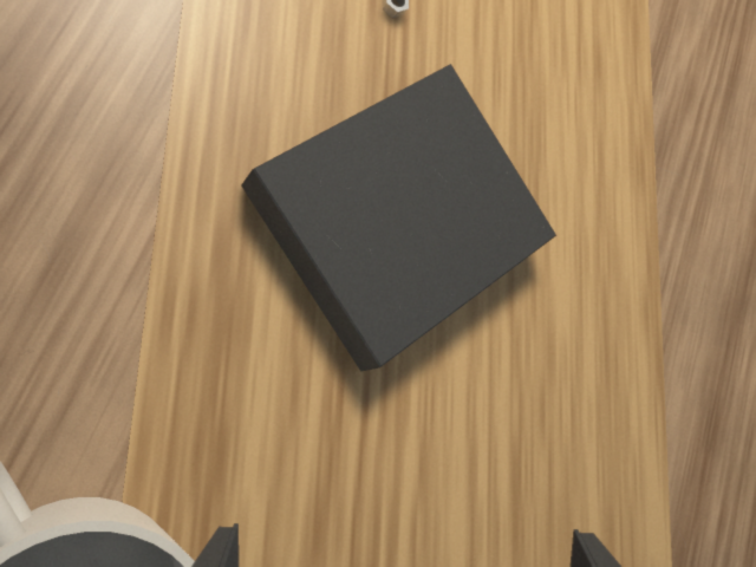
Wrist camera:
the surface at x=672, y=484 horizontal side vs hand: right
shift to point the jaws at the surface at x=651, y=285: right by 16 cm, then up by 0 cm
the nut along-axis offset from the jaw tips: 26 cm
the surface at x=334, y=323 horizontal side vs hand: left
